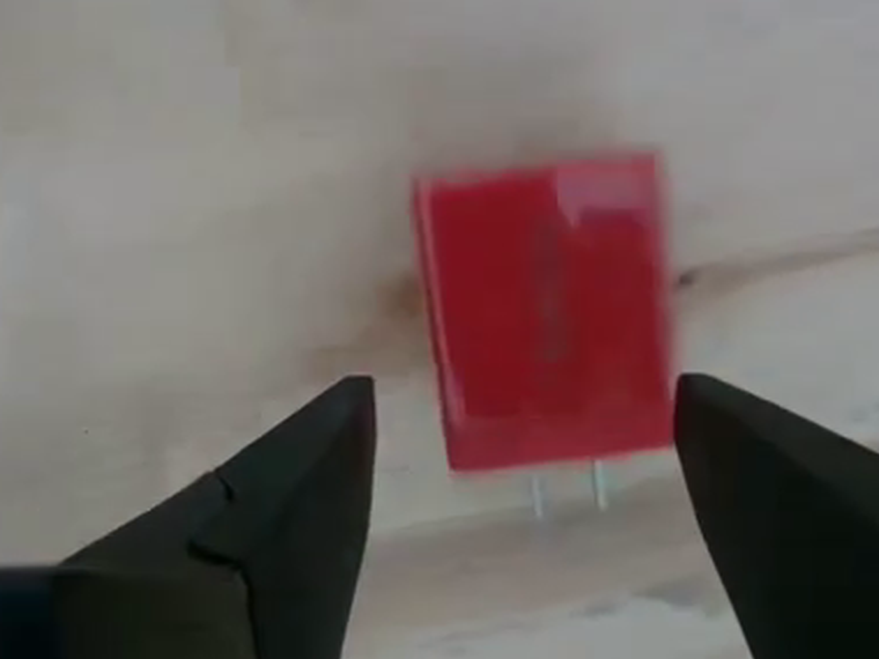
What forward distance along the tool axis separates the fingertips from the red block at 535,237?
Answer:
3.3 cm.
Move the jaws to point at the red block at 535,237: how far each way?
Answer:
0.5 cm right, 1.4 cm up.
